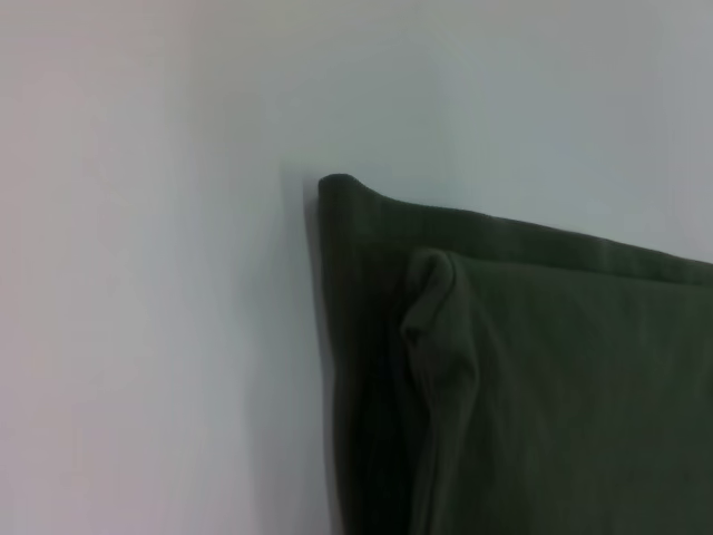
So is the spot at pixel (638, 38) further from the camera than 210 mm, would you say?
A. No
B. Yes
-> B
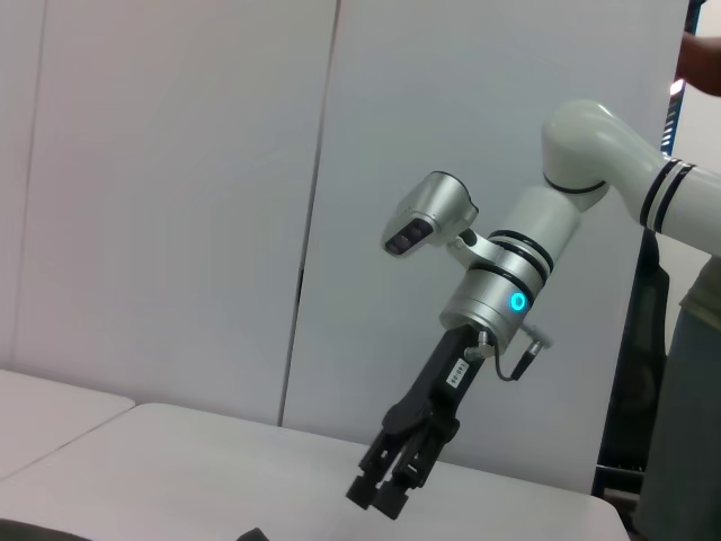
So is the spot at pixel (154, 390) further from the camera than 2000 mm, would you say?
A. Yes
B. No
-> B
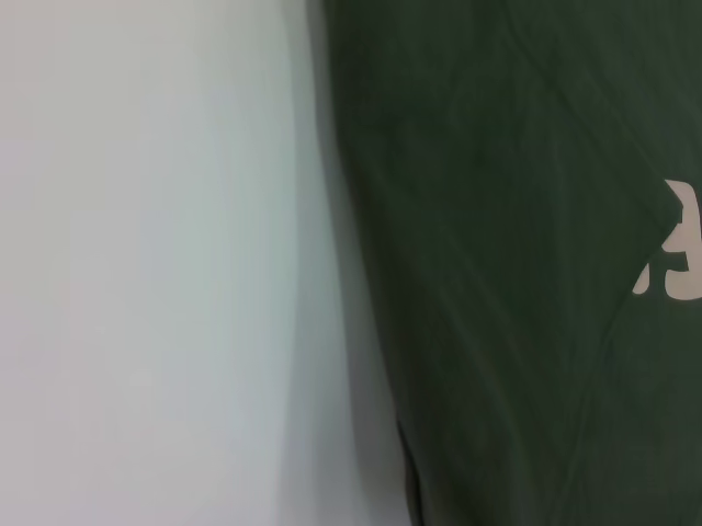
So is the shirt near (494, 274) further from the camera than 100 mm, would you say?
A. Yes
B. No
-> A
